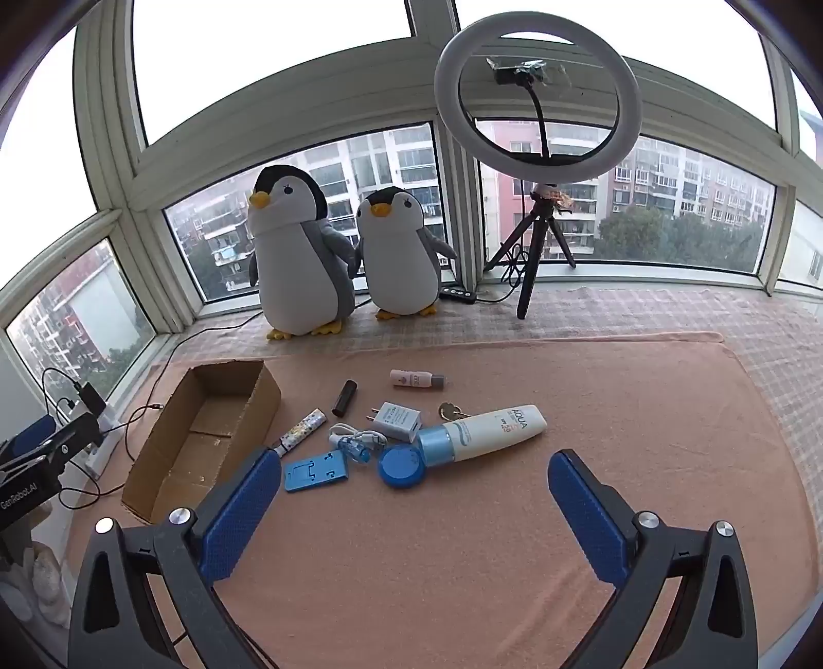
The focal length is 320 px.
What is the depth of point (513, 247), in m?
0.492
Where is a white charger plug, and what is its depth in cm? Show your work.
Pixel: (399, 420)
Edges: (391, 438), (401, 405)
Apparent size = √((401 - 391)² + (438 - 405)²) = 34 px
Physical size ≈ 3.9 cm
Depth = focal length · physical size / apparent size = 320 · 3.9 / 34 = 36.7 cm
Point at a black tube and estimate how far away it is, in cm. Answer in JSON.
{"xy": [345, 398], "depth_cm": 40.4}
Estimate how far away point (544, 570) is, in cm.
22.2
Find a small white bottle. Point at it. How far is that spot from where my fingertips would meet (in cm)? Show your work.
Where the fingertips would meet: pixel (415, 445), depth ≈ 12.9 cm
Small white bottle: pixel (417, 380), depth ≈ 40.5 cm
Ahead = object depth - fingertip depth = 40.5 - 12.9 = 27.6 cm
Right of the fingertips ≈ 0.5 cm
Down from the fingertips ≈ -0.8 cm
Total distance = √(ahead² + right² + down²) = √(27.6² + 0.5² + (-0.8)²) = 27.6 cm
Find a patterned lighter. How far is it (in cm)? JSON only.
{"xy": [304, 431], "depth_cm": 37.4}
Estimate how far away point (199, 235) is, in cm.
58.5
